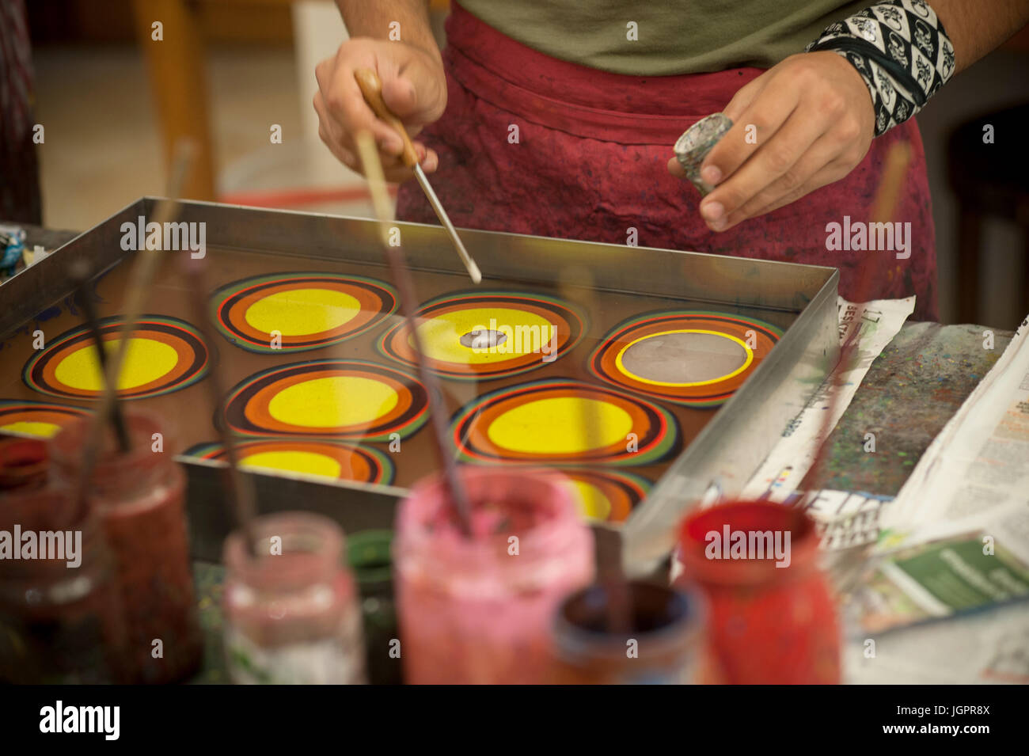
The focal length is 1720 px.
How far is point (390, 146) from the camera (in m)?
1.086
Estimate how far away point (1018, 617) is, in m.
0.797
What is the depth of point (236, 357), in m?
1.046
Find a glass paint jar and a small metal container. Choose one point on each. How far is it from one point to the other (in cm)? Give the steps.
Glass paint jar: at (141, 542), depth ~ 74.4 cm
Small metal container: at (700, 146), depth ~ 100.8 cm
Offset in the image plane ~ 34.1 cm
Depth offset = 100.8 - 74.4 = 26.4 cm
Straight-line distance = sqrt(offset in the image plane**2 + depth offset**2) = sqrt(34.1**2 + 26.4**2) = 43.1 cm
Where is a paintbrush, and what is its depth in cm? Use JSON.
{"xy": [410, 317], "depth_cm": 72.9}
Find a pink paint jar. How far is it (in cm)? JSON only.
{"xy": [486, 575], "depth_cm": 67.1}
